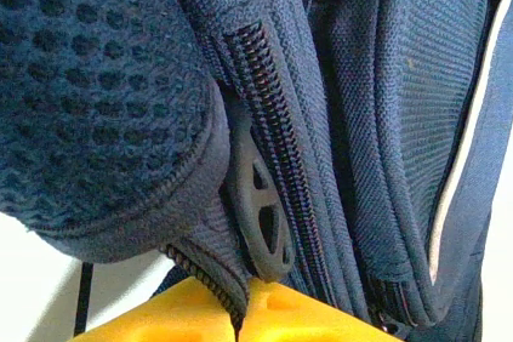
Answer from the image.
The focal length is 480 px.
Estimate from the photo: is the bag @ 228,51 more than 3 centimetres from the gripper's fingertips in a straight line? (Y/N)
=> Y.
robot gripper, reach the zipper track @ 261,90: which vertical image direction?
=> up
